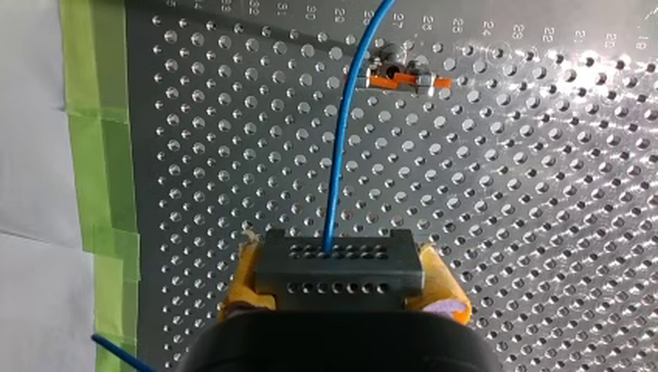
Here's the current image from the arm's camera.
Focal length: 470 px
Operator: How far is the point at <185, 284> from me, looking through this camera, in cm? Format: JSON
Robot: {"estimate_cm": 40.6}
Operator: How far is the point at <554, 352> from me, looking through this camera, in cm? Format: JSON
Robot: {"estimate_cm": 38.9}
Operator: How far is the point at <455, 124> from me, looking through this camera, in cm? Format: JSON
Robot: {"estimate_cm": 33.7}
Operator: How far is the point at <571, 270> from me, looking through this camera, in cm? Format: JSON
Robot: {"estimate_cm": 36.4}
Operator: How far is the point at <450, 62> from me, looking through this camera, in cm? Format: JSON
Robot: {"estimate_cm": 32.4}
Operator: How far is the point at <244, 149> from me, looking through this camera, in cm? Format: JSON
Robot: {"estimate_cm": 36.0}
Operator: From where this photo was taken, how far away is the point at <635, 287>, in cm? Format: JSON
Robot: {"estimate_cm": 36.4}
